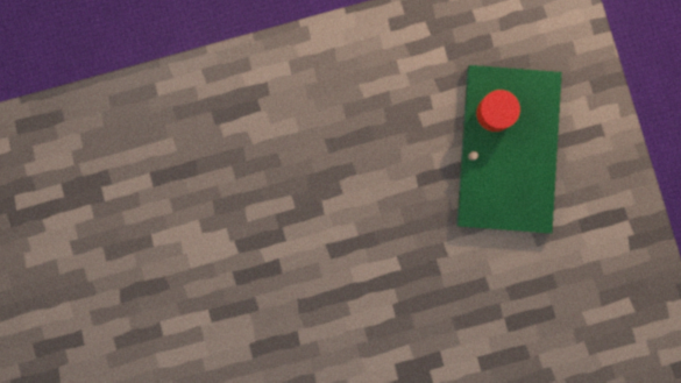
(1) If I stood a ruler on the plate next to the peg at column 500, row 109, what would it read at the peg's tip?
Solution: About 3.1cm.
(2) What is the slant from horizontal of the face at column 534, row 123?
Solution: About 0 degrees.
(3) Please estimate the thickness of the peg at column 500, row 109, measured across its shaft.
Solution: About 4.2cm.
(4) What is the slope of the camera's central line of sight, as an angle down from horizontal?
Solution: About 87 degrees.
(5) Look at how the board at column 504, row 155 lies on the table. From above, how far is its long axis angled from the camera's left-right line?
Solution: About 86 degrees.
